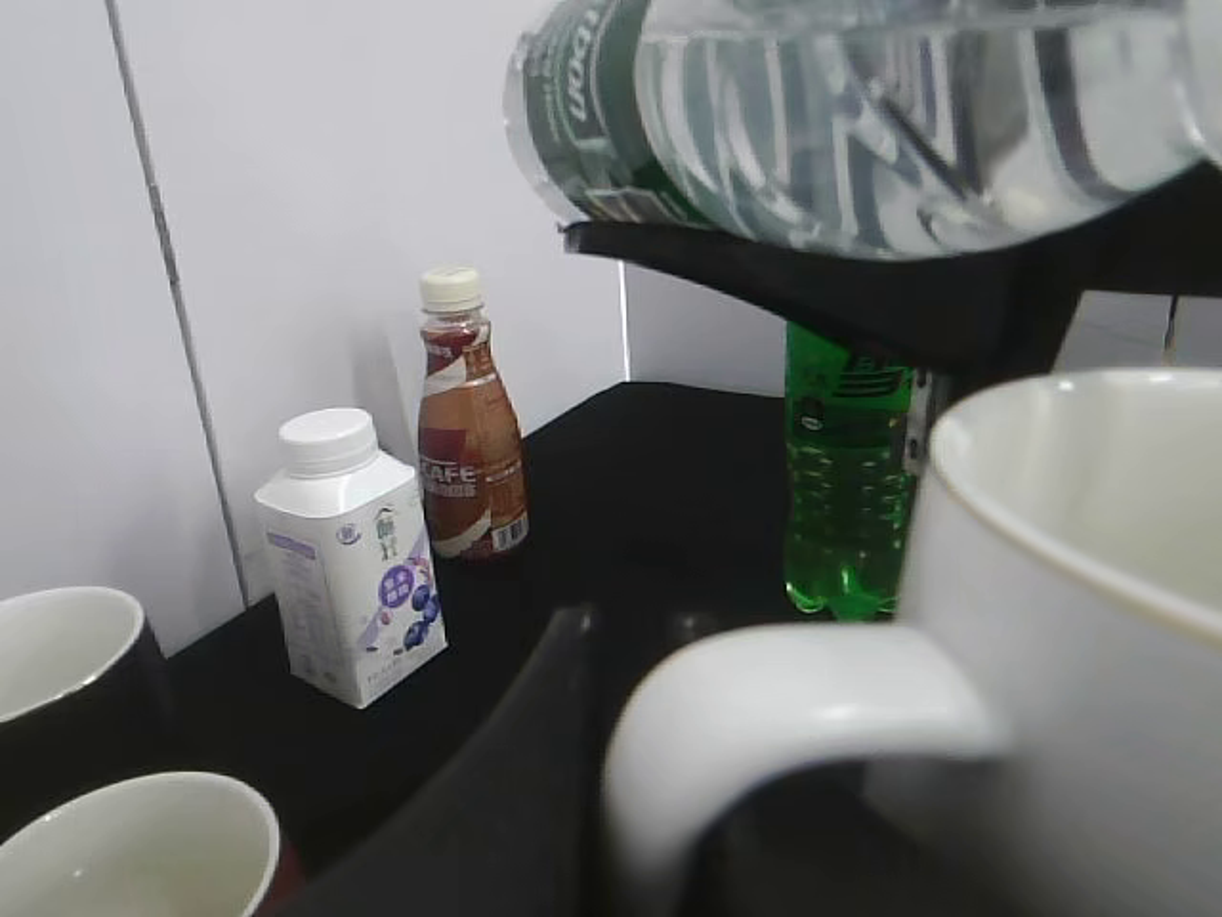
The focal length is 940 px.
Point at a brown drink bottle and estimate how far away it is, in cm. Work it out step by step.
Position in the image: (472, 419)
Edges: (451, 270), (481, 559)
Size in the image = √((481 − 451)² + (559 − 270)²) = 291 px
True size ≈ 16.0 cm
Depth = focal length × true size / size in the image = 940 × 16.0 / 291 = 51.7 cm
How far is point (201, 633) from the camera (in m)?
0.485
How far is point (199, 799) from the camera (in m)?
0.261
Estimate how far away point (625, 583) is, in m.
0.504
